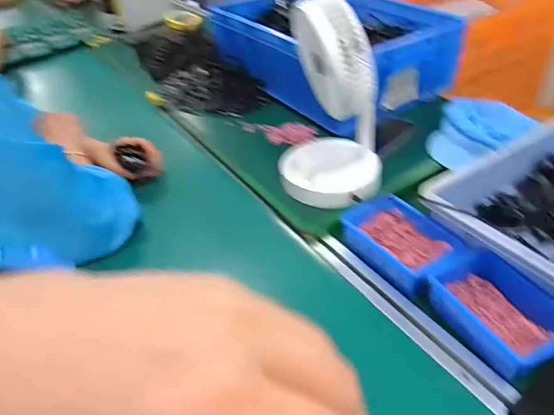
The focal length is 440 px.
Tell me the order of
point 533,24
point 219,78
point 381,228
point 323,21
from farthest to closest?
1. point 533,24
2. point 219,78
3. point 381,228
4. point 323,21

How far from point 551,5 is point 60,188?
1.279m

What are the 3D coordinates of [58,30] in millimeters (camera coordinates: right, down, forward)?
(-689, -561, 1451)

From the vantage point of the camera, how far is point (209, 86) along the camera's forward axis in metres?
0.972

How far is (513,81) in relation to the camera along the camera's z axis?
1.297 meters

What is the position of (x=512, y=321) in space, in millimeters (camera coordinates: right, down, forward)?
(279, 135, 495)

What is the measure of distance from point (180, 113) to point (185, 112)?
0.011m

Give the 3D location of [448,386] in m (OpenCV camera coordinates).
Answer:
(0.184, 0.192, 0.449)

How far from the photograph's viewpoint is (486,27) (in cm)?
120.8

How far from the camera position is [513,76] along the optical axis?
1.287m

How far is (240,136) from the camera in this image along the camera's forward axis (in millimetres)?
877

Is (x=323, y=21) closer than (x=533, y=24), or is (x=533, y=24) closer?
(x=323, y=21)

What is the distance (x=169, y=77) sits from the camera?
1.077m

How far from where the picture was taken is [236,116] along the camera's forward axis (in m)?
0.956

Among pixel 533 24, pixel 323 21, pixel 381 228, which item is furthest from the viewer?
pixel 533 24

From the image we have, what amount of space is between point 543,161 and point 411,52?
30.2 centimetres

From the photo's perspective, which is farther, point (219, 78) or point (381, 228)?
point (219, 78)

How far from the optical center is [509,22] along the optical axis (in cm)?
118.0

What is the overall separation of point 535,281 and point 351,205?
26.7 centimetres

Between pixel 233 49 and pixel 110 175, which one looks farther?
pixel 233 49

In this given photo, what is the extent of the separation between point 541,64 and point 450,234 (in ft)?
3.381

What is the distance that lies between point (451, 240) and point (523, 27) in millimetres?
942

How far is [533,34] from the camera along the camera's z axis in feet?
3.935
